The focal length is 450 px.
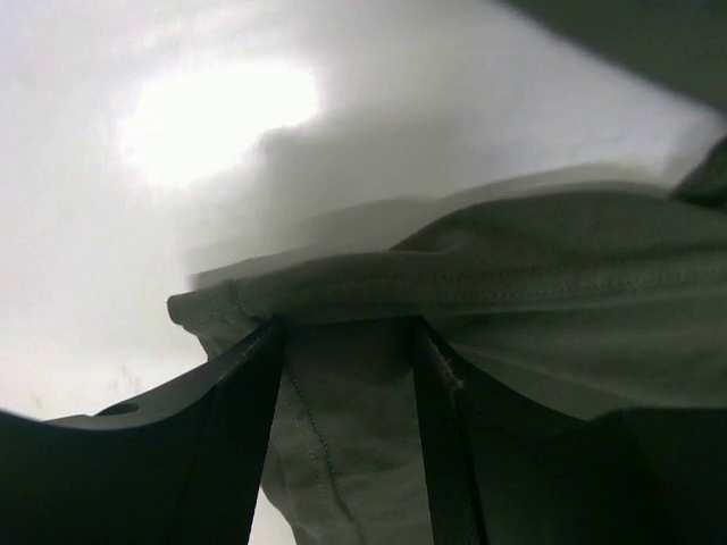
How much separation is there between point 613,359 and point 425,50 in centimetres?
10.8

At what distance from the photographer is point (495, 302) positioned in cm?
12.7

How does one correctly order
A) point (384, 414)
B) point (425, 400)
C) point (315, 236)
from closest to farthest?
point (425, 400) < point (315, 236) < point (384, 414)

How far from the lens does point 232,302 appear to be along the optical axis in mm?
135

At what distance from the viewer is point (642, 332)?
134 millimetres

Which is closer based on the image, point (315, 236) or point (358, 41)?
point (358, 41)

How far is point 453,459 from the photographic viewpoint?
0.077 m

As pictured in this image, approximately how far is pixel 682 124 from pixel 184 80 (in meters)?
0.136

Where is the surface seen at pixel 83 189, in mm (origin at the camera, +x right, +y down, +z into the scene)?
(-82, -26, 130)

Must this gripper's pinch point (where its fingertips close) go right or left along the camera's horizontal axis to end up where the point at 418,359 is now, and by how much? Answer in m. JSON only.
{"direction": "right", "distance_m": 0.022}

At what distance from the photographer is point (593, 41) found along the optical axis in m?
0.111

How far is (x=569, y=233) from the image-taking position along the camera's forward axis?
125 mm

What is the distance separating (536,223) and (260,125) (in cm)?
8.2

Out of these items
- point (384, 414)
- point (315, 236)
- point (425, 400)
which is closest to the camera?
point (425, 400)

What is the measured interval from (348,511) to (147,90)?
6.48 inches

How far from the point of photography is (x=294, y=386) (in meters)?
0.150

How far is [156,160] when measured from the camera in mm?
126

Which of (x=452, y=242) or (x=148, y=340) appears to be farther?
(x=148, y=340)

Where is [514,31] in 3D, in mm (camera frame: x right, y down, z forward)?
(38, -62, 112)

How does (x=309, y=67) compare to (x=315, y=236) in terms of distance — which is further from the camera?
(x=315, y=236)

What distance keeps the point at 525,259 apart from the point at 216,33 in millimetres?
101

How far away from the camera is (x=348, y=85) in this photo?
0.386 ft

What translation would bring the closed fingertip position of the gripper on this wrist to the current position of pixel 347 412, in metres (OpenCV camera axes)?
(0.000, 0.030, 0.005)

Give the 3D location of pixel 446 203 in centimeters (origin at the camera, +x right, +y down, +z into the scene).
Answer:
(2.5, -2.1, 13.1)

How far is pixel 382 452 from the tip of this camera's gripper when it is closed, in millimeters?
51

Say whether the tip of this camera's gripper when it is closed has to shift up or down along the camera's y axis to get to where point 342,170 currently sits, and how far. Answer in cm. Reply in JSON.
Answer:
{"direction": "up", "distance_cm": 4.7}

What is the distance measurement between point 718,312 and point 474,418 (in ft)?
0.345
